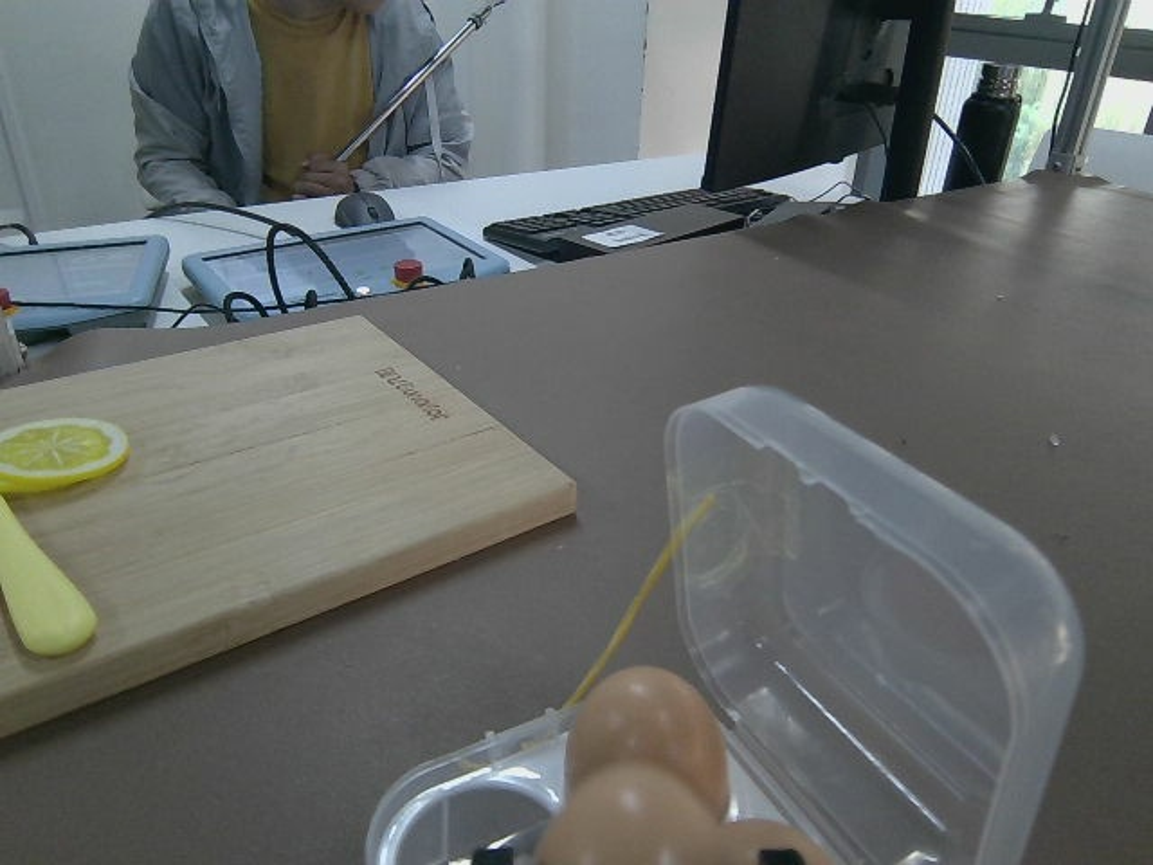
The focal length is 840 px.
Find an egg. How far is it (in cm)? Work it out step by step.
Position in the image: (645, 716)
Edges: (573, 724), (724, 750)
Size in the image = √((724 − 573)² + (750 − 724)²) = 153 px
Actual size ≈ 3.9 cm
Depth = focal length × actual size ÷ size in the image = 840 × 3.9 ÷ 153 = 21.4 cm
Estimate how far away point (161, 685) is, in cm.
29.0
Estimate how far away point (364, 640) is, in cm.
31.3
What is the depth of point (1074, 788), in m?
0.269
